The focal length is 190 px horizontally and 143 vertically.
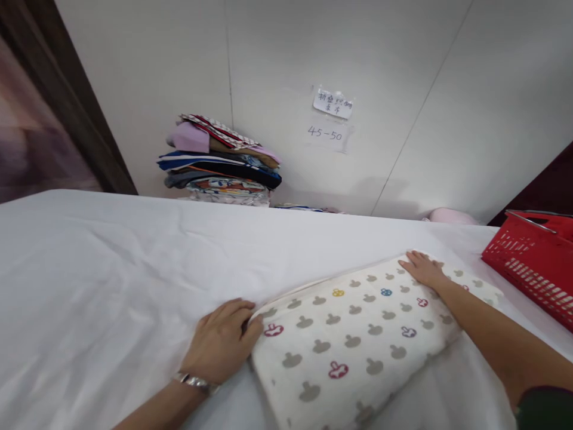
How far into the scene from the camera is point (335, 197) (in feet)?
4.342

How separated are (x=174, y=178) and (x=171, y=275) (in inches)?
23.85

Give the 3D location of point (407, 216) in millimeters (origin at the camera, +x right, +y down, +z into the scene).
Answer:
(1058, 17, 1413)

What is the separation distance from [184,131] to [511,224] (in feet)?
3.927

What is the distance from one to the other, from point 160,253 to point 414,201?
5.543ft

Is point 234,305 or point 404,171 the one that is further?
point 404,171

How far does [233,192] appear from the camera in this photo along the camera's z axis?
93.5cm

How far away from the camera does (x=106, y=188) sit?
5.059ft

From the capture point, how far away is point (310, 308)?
1.129 feet

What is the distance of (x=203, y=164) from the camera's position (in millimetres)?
862

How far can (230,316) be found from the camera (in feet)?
1.051

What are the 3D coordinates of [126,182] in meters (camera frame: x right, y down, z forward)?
(-1.036, -0.289, 1.603)

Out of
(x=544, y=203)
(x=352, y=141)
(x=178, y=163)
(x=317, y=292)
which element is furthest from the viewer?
(x=544, y=203)

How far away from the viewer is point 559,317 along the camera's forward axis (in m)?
0.293

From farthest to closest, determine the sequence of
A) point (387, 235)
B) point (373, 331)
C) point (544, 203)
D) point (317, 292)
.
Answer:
point (544, 203) → point (387, 235) → point (317, 292) → point (373, 331)

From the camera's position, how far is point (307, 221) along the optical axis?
26.03 inches

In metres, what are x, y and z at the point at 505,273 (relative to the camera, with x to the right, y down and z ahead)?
(0.683, 0.247, 0.423)

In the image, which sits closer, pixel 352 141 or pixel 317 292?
pixel 317 292

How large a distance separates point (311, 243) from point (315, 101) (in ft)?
3.134

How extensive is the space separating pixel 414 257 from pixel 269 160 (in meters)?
0.788

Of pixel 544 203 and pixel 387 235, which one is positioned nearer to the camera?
pixel 387 235

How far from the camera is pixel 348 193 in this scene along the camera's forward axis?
1.301 metres

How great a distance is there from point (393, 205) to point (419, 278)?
108.2 centimetres
